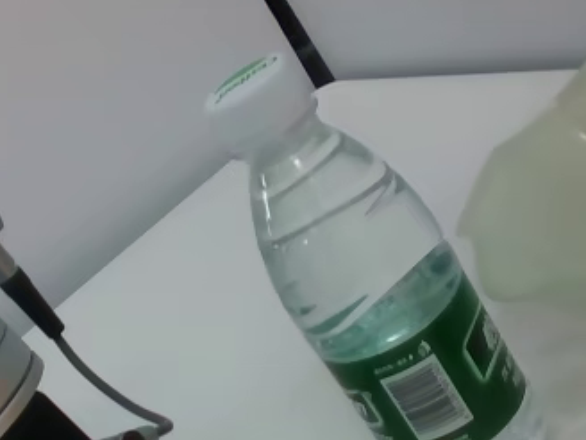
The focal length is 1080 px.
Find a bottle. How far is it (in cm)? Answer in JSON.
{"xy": [368, 279], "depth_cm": 35.1}
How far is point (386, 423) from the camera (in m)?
0.382
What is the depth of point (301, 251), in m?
0.352
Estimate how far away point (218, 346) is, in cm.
64.1
